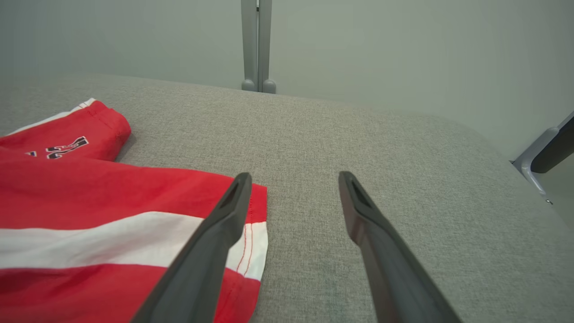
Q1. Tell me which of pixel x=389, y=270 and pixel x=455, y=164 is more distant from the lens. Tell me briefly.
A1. Pixel x=455, y=164, it's more distant.

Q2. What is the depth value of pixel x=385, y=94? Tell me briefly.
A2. The depth is 0.629 m.

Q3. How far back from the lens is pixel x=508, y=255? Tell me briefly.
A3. Looks like 0.175 m.

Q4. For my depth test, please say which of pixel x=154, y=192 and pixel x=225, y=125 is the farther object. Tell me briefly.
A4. Pixel x=225, y=125, by depth.

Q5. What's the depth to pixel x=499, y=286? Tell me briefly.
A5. Pixel x=499, y=286 sits about 0.156 m away.

